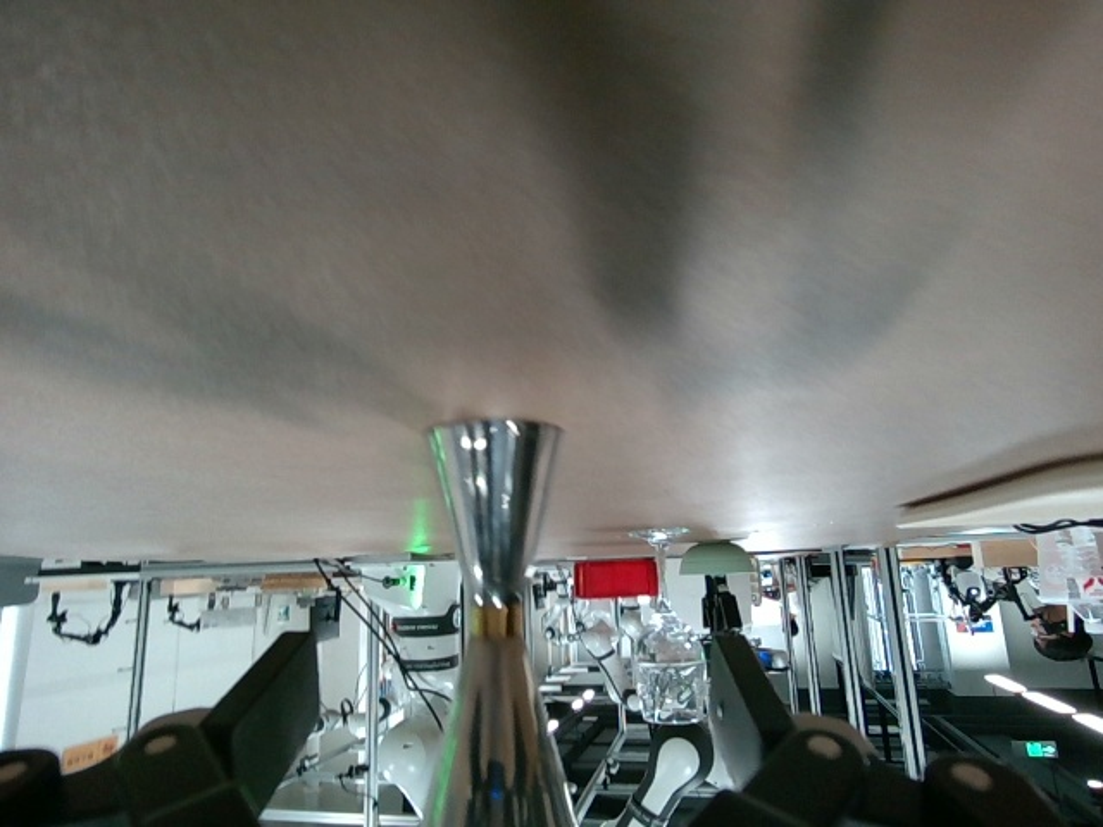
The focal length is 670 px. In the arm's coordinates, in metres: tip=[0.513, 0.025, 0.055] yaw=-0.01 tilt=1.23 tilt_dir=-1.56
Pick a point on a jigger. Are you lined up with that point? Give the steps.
Jigger: at (500, 774)
Where the gripper would land if lowered straight down: (514, 673)
Gap right in the picture ≈ -0.004 m
Gap up in the picture ≈ -0.002 m
Picture right, in the arm's axes = (cos(yaw), sin(yaw)) = (cos(-0.01), sin(-0.01)) = (1.000, -0.010)
Picture up, in the arm's axes = (-sin(yaw), cos(yaw)) = (0.010, 1.000)
Move = gap right · picture right + gap up · picture up = -0.004 · (1.000, -0.010) + (-0.002) · (0.010, 1.000) = (-0.004, -0.002) m
Target = tip + move = (0.513, 0.025) + (-0.004, -0.002) = (0.509, 0.023) m
Length of the move = √((-0.004)² + (-0.002)²) = 0.004 m
Lined up (within 0.02 m)? 0.004 < 0.02, so yes
